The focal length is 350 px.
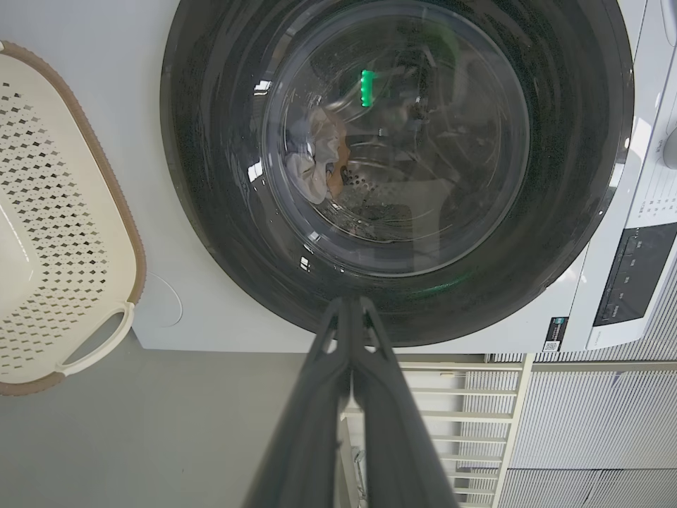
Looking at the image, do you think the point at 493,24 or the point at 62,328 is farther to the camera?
the point at 62,328

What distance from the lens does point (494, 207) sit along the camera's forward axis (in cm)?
38.2

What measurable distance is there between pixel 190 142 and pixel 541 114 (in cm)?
35.6

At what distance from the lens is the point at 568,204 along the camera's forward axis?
33.6 cm

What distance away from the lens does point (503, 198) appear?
0.38 meters

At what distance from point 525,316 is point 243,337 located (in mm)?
407

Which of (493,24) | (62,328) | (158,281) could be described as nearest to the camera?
(493,24)

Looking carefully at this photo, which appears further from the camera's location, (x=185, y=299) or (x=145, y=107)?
(x=185, y=299)

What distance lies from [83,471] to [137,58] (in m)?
0.56

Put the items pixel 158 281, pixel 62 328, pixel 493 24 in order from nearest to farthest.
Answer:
pixel 493 24 → pixel 62 328 → pixel 158 281

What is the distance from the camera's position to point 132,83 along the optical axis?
0.37 meters

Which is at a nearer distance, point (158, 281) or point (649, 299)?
point (649, 299)

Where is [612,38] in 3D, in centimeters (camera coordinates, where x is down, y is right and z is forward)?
(-18.1, 22.9, 26.1)

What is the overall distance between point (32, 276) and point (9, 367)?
6.05 inches

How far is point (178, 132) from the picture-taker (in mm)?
356

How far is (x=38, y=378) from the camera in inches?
12.40

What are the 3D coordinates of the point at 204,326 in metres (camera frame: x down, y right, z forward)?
(0.112, -0.205, 0.541)

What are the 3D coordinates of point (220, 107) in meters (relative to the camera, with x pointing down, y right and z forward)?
(-0.146, -0.118, 0.344)

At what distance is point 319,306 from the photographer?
436 millimetres

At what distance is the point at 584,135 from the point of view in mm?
308

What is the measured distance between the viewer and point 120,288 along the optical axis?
1.420ft

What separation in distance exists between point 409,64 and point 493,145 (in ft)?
0.42

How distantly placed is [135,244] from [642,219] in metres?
0.60
